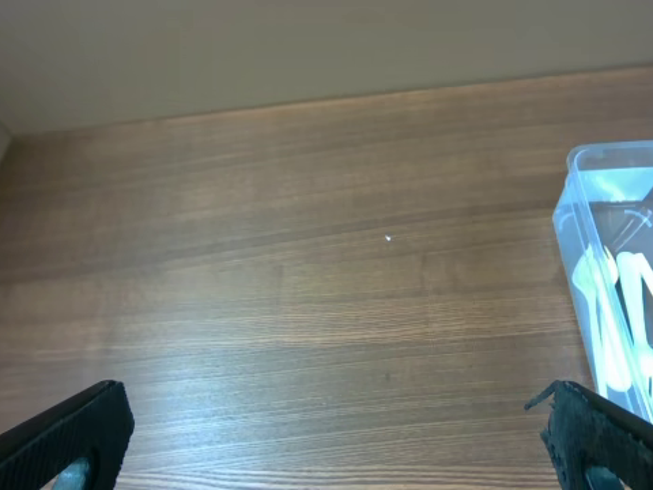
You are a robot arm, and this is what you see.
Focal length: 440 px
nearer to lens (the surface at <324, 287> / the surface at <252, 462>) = the surface at <252, 462>
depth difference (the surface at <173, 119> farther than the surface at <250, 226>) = 0.13 m
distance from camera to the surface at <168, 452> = 0.44 m
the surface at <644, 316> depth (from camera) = 0.43 m
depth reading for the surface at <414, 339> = 0.46 m
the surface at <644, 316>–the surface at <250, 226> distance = 0.45 m
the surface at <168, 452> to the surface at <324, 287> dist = 0.23 m
